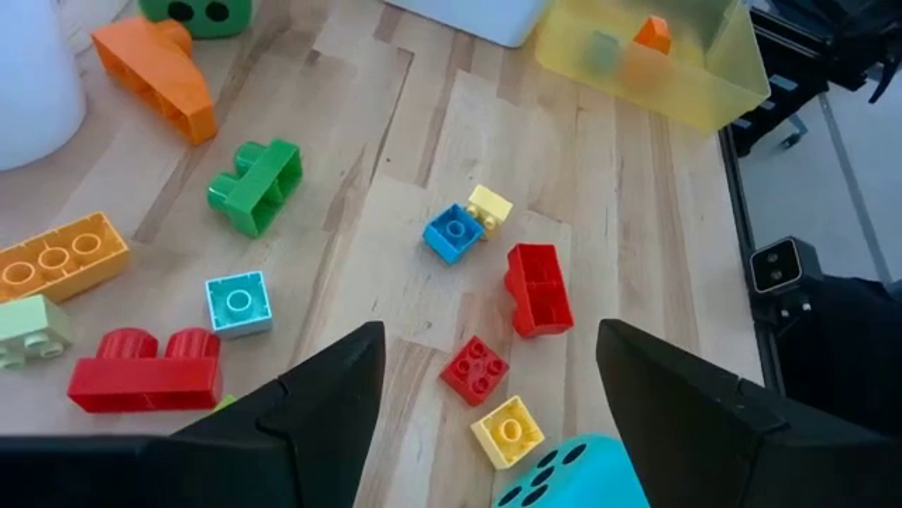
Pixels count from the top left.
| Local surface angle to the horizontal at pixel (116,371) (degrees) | 5 deg |
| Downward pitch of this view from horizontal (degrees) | 58 deg |
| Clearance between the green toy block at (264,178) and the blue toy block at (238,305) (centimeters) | 3.2 cm |
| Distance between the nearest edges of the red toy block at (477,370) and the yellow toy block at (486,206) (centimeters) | 8.5 cm |
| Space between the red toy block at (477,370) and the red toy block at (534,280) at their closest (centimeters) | 2.2 cm |
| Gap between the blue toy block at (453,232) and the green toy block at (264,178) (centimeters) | 9.7 cm |
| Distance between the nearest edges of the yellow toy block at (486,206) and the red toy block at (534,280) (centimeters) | 2.2 cm |
